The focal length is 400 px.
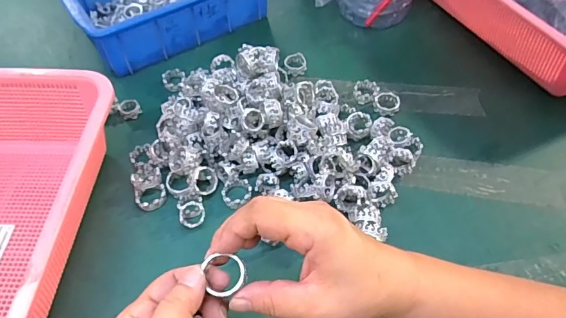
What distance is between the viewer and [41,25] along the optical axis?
0.550 m

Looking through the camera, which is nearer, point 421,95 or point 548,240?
point 548,240

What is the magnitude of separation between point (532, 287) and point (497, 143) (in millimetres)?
194

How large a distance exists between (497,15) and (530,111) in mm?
113

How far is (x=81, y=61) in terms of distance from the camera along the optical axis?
0.510 metres

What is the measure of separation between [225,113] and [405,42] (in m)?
0.273

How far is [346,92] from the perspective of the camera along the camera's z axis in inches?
18.34

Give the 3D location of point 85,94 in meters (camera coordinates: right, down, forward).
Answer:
(-0.189, -0.062, 0.381)

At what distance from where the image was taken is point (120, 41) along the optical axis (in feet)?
1.478

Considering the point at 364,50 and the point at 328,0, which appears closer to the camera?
the point at 364,50

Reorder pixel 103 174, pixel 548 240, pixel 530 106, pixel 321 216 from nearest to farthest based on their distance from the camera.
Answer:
pixel 321 216
pixel 548 240
pixel 103 174
pixel 530 106

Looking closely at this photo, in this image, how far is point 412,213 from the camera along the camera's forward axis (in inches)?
14.84

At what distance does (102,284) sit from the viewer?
1.113ft

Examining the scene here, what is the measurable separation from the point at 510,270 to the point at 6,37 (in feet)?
2.154

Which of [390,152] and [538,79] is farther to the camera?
[538,79]

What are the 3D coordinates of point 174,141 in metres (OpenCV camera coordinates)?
(-0.105, -0.017, 0.388)

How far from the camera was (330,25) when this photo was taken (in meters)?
0.545

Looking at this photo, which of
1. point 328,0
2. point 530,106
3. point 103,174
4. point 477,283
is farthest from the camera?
point 328,0

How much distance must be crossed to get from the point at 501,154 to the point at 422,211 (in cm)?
11.3

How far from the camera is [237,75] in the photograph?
42.4 cm

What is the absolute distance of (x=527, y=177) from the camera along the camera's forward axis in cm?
39.5

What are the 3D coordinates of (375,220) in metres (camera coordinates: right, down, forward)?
(0.078, 0.052, 0.342)

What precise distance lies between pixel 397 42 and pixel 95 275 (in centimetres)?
43.8
